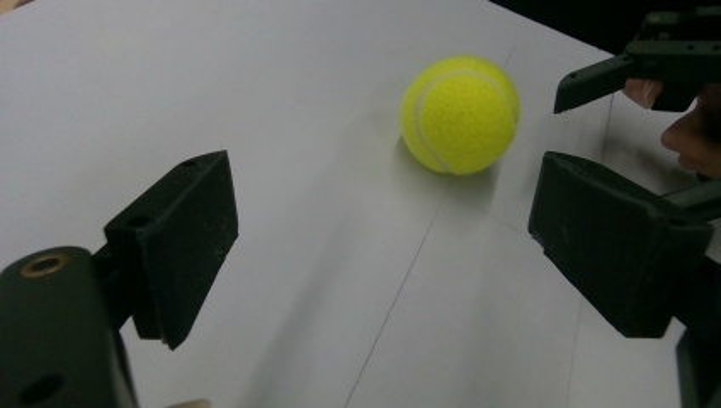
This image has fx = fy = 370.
How wide does the tennis ball near column 459, row 107 measure? No need to be exact.
approx. 6 centimeters
what is distance of the tennis ball near column 459, row 107 to the camera
No need to be exact.
approx. 18 centimeters
